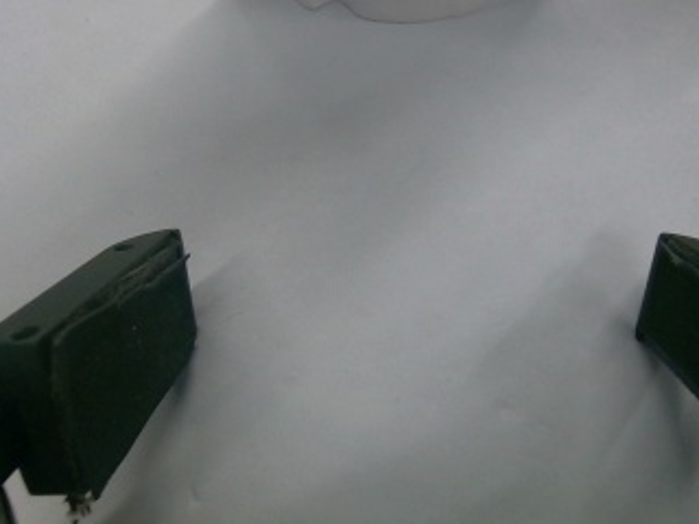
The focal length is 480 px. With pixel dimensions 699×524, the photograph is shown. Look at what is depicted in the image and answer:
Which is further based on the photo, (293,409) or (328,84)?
(328,84)

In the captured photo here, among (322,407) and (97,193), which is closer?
(322,407)

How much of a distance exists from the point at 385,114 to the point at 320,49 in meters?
0.029

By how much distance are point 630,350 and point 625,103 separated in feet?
0.220

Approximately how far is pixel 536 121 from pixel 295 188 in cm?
6.3

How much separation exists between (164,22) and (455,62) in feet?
0.268

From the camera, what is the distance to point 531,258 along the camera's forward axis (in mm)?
102

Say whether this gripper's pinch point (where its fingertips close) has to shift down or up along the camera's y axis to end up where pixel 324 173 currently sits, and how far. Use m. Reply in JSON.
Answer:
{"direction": "up", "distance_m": 0.023}

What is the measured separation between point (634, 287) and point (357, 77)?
0.280 feet

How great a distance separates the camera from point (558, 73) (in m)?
0.124

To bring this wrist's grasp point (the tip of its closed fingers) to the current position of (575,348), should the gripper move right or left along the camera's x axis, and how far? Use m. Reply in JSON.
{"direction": "right", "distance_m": 0.028}

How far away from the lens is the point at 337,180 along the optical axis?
0.370 feet

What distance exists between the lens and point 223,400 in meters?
0.093

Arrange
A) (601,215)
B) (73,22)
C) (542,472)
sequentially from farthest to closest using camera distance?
1. (73,22)
2. (601,215)
3. (542,472)

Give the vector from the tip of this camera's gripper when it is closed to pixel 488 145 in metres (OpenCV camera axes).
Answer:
(0.016, -0.031, 0.005)

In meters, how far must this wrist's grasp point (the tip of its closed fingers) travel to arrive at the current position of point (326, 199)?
0.029

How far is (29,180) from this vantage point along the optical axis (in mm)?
117

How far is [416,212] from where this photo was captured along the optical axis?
0.355ft

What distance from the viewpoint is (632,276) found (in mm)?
99

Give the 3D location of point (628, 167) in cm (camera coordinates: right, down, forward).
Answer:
(6.8, -2.3, 11.1)

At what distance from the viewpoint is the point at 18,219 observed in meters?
0.112

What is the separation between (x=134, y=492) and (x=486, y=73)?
125 millimetres

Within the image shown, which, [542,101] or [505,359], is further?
[542,101]

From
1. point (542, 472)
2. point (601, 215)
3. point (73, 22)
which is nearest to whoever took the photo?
point (542, 472)

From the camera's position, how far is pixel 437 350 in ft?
0.312

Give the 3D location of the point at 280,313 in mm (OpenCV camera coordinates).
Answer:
(-14, 11, 100)

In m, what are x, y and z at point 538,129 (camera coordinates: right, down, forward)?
(0.048, -0.033, 0.117)
